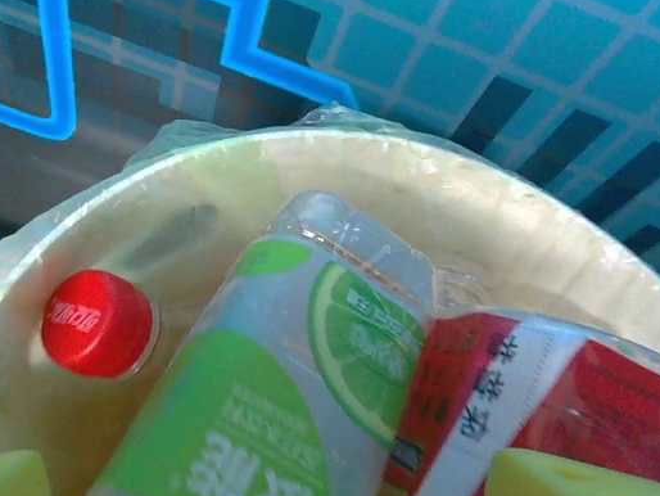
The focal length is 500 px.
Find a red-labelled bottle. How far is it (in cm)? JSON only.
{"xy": [514, 411], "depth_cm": 11.1}
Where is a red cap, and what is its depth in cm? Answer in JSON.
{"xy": [98, 323], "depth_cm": 13.6}
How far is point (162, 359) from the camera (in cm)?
15.8
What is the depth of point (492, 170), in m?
0.193
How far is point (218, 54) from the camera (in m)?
0.266
